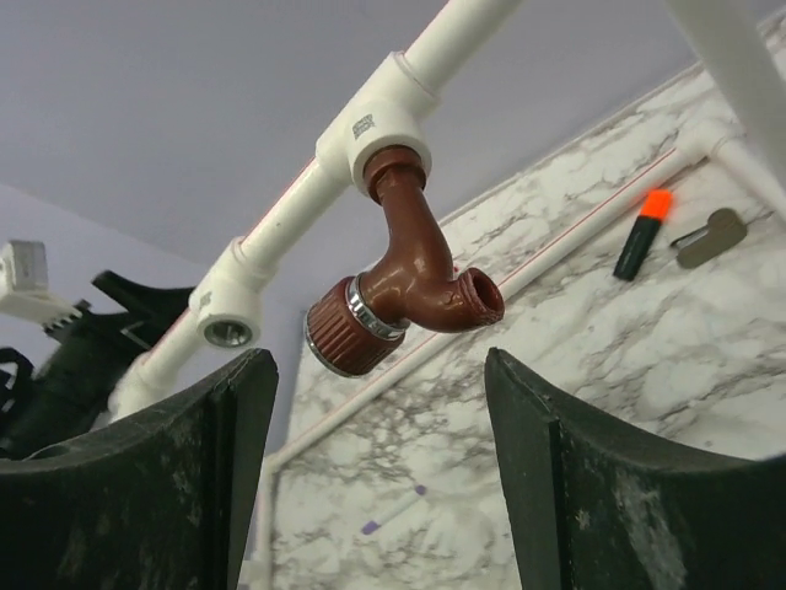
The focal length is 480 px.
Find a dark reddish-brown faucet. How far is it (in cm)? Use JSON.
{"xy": [361, 320], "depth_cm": 18.5}
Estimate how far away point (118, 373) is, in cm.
40.8
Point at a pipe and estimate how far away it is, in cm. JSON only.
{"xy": [725, 37], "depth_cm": 20.2}
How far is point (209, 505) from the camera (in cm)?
9.9
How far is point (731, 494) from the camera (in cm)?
4.3
